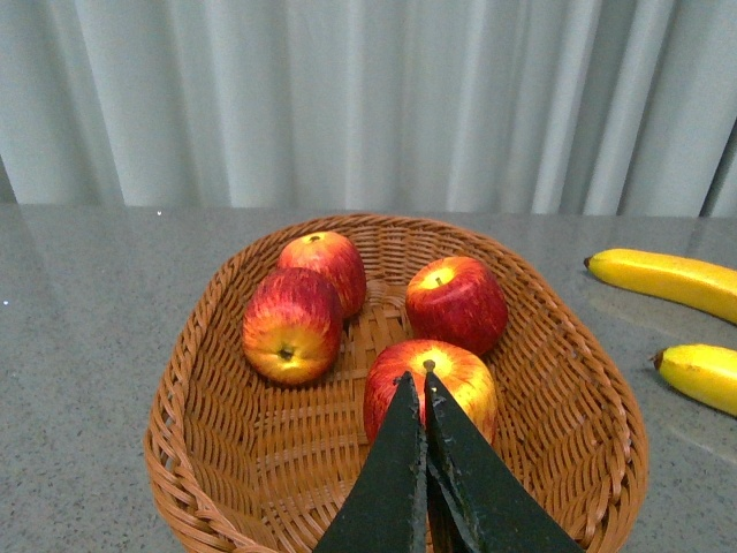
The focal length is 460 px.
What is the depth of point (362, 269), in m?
0.362
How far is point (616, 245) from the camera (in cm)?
55.1
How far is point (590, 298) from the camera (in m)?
0.441
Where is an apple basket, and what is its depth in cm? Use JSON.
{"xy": [255, 461], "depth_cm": 25.4}
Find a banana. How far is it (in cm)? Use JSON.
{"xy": [699, 369], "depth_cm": 30.7}
